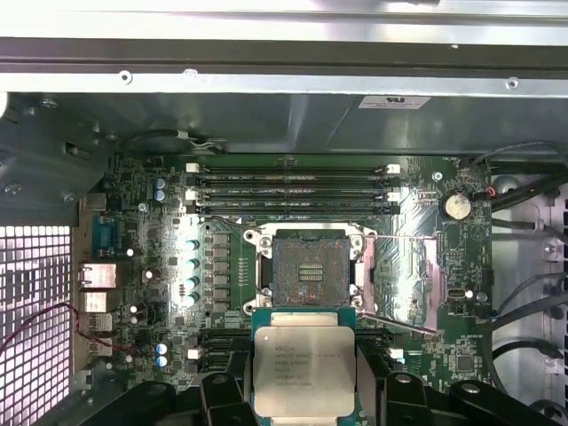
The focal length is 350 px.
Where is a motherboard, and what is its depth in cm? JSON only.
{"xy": [208, 240], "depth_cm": 27.2}
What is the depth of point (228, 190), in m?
0.272
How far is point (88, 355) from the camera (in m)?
0.251
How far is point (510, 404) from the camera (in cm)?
9.4
